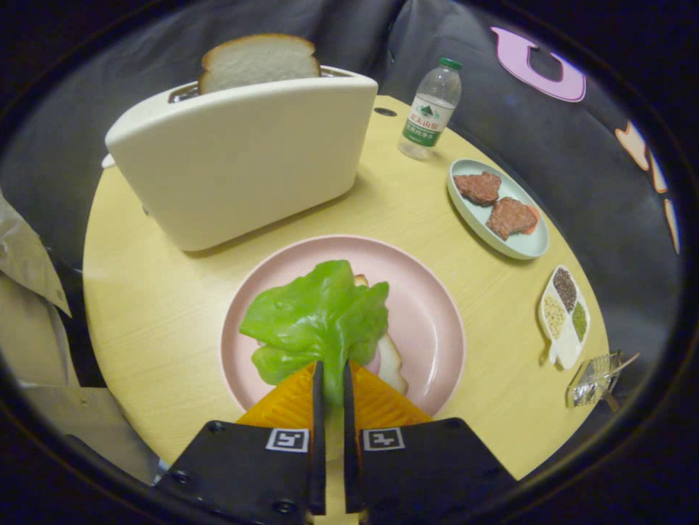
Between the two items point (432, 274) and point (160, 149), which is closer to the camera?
point (160, 149)

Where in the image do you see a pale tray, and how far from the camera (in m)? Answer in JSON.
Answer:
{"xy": [531, 244], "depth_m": 0.299}

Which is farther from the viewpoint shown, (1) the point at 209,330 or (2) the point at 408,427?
(1) the point at 209,330

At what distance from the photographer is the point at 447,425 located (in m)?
0.06

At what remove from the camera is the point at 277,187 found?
7.80 inches

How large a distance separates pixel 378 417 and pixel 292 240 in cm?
21.1

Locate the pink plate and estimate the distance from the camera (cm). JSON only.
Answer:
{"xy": [432, 321], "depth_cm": 20.8}

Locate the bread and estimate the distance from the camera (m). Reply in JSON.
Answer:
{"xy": [390, 361], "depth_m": 0.176}

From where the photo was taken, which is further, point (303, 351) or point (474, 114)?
point (474, 114)

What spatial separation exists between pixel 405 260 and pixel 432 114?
0.813 ft

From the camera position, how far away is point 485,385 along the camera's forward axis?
0.660 feet

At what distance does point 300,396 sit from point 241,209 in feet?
0.59

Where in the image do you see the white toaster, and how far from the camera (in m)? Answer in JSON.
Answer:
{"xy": [243, 160], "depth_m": 0.147}

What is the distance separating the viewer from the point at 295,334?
136mm

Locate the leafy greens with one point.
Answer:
(316,317)

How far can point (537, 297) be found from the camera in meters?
0.27

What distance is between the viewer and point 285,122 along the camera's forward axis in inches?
5.25

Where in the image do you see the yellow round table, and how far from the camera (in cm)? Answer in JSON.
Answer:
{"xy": [156, 307], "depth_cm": 18.3}

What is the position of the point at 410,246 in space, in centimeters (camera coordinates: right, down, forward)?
(7.1, -2.1, 27.1)

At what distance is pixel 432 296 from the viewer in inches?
8.38

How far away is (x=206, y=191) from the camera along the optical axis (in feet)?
0.50

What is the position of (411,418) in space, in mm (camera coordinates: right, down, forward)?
(27, 73, 76)

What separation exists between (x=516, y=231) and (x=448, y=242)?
150 mm
